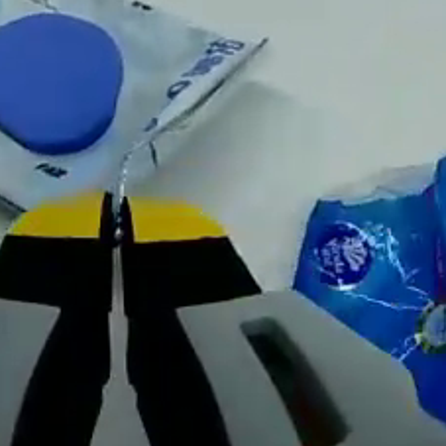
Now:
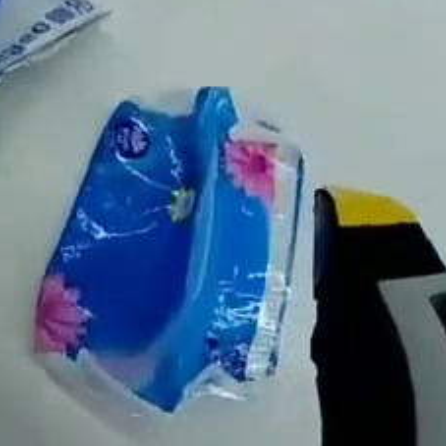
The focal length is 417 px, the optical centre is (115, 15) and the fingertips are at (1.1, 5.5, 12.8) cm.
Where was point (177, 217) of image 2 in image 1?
[431, 346]
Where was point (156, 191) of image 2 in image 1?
[402, 317]
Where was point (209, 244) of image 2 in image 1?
out of view
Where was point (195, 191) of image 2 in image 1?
out of view
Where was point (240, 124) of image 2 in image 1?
out of view
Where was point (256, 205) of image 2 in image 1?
out of view
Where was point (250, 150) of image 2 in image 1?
out of view
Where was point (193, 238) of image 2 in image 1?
out of view
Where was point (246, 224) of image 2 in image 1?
out of view
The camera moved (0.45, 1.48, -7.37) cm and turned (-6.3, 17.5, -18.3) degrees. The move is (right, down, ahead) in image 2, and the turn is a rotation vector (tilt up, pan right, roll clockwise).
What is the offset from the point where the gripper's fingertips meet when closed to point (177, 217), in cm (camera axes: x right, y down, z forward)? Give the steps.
In image 1: (431, 346)
Lens distortion: too large to triangulate
Depth by eye ≈ 15.8 cm
Right of the camera ≈ 2.6 cm
Down from the camera ≈ 8.5 cm
From the fingertips = (right, down, depth) - fingertips = (2.6, 8.5, 15.8) - (1.1, 5.5, 12.8) = (1.5, 3.0, 3.0) cm
Would the fingertips close on that exact spot? no
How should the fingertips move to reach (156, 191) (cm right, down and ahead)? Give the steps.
In image 1: (402, 317)
Lens distortion: too large to triangulate
Depth by eye ≈ 17.0 cm
Right of the camera ≈ 1.8 cm
Down from the camera ≈ 7.7 cm
From the fingertips = (right, down, depth) - fingertips = (1.8, 7.7, 17.0) - (1.1, 5.5, 12.8) = (0.7, 2.2, 4.2) cm
Would the fingertips close on that exact spot? no
